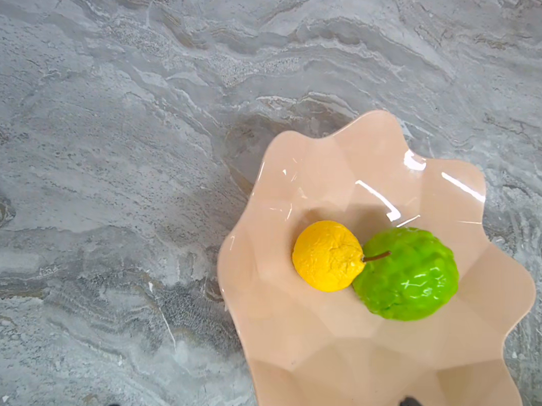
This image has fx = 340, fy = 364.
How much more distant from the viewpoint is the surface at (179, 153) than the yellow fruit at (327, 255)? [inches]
About 2.0 in
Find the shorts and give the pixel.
I can't see the shorts here.
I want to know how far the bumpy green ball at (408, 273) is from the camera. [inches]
About 9.7 in
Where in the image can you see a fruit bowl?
(337, 374)
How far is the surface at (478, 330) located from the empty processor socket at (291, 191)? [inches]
I'd need a view that shows the empty processor socket, and this one doesn't.
